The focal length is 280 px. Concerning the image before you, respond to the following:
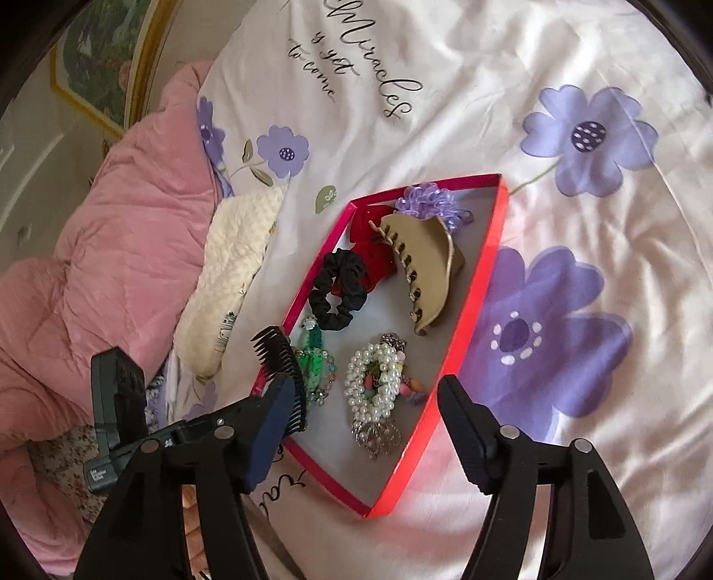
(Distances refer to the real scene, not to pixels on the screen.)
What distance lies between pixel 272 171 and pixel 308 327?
0.479 m

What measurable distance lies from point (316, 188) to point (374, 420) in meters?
0.422

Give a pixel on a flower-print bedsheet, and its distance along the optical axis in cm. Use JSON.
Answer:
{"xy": [445, 89], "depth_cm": 27.4}

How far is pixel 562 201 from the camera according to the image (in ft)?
0.601

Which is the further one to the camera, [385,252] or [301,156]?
[301,156]

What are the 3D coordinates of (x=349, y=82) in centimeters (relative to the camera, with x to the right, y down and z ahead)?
(-2.1, -35.7, 33.1)

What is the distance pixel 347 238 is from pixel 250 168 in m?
0.441

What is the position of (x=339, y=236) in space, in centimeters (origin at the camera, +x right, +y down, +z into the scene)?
(-2.9, -9.1, 34.9)

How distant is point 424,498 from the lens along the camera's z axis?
0.146m

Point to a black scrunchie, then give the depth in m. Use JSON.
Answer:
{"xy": [338, 290], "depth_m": 0.290}

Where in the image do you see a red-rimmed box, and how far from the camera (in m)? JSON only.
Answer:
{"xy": [483, 277], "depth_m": 0.184}

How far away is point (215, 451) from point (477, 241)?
0.232m

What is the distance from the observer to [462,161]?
259 millimetres

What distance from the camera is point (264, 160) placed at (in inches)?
21.95

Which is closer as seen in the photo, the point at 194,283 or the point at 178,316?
the point at 178,316

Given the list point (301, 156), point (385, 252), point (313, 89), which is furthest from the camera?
point (301, 156)

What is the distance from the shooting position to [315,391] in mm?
258

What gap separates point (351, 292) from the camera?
0.263 metres

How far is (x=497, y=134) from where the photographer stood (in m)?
0.235

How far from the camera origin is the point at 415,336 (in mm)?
217
